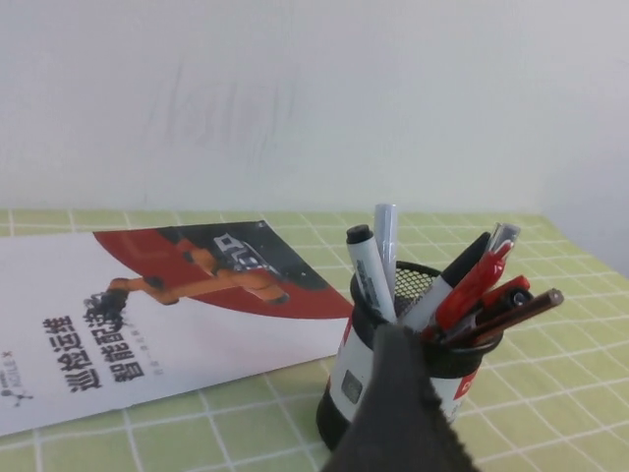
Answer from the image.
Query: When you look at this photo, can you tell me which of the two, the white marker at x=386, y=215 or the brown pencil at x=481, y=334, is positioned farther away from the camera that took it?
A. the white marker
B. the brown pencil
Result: A
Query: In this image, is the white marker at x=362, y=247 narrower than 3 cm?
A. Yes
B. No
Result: A
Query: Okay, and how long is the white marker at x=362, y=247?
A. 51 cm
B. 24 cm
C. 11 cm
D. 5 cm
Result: D
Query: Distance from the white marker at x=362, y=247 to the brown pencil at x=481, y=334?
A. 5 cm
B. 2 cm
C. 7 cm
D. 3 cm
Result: C
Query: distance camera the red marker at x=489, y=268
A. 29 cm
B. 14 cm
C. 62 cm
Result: A
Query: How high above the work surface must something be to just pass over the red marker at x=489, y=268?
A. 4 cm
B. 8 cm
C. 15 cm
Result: C
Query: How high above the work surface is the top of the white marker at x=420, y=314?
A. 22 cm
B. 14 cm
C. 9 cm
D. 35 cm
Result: B
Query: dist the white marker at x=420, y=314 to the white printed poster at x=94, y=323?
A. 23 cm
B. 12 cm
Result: A
